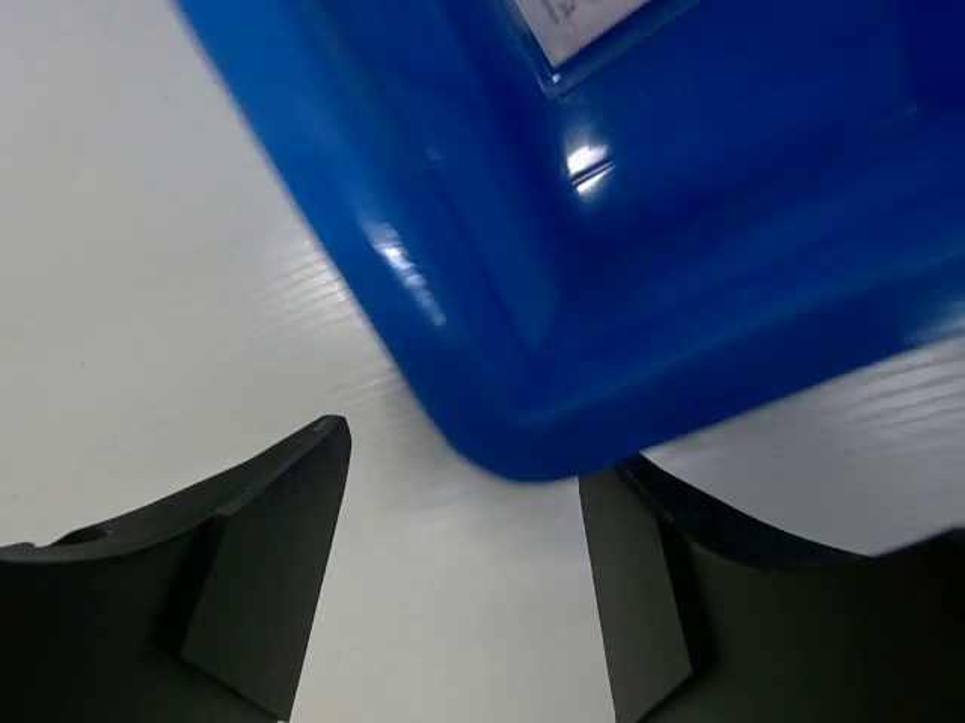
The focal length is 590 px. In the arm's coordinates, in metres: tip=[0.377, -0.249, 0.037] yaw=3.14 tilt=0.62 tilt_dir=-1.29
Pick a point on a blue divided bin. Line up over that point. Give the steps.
Blue divided bin: pixel (611, 249)
Where the gripper would land: (475, 406)
Error right in the image ≈ 0.035 m
Error up in the image ≈ 0.046 m
Image right, in the arm's axes = (cos(yaw), sin(yaw)) = (cos(3.14), sin(3.14)) = (-1.000, 0.002)
Image up, in the arm's axes = (-sin(yaw), cos(yaw)) = (-0.002, -1.000)
Move = error right × image right + error up × image up = 0.035 × (-1.000, 0.002) + 0.046 × (-0.002, -1.000) = (-0.035, -0.046) m
New position = tip + move = (0.377, -0.249) + (-0.035, -0.046) = (0.342, -0.295) m
Distance to move = √((-0.035)² + (-0.046)²) = 0.058 m
Lined up before the move (within 0.02 m)? 0.058 ≥ 0.02, so no
